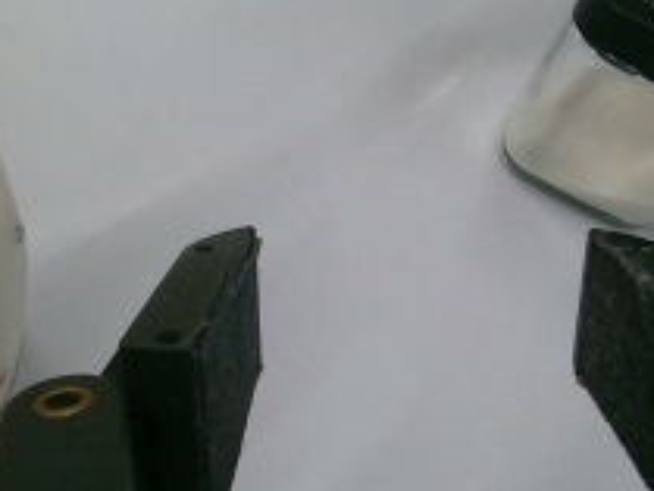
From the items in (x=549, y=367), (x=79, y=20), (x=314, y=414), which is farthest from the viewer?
(x=79, y=20)

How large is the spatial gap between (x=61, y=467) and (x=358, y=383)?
0.504 feet

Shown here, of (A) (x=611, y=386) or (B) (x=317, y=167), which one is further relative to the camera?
(B) (x=317, y=167)

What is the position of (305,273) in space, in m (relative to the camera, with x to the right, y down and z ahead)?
(-0.007, 0.010, 0.230)

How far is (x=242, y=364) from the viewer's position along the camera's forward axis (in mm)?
95

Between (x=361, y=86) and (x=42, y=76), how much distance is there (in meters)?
0.125

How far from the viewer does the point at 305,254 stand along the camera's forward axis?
9.24 inches

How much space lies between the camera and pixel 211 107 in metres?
0.266

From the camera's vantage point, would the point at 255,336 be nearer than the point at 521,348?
Yes

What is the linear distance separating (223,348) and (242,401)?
0.013 meters

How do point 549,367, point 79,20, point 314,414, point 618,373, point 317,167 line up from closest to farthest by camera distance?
point 618,373 < point 314,414 < point 549,367 < point 317,167 < point 79,20

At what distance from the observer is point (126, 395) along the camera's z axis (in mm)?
75

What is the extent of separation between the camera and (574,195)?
0.874ft

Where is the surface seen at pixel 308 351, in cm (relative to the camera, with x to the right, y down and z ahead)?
(-0.6, 3.4, 21.3)

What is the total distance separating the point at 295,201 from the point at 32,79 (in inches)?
4.29

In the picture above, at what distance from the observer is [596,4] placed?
0.218m

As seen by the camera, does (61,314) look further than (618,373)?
Yes

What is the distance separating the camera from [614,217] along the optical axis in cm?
27.1

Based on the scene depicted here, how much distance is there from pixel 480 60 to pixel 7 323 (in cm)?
24.0

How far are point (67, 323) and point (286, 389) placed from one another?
0.068 meters

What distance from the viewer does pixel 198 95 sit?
0.269 meters

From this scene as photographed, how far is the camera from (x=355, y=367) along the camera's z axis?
0.213 metres

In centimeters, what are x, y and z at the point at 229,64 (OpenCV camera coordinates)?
(-3.9, -7.4, 28.2)
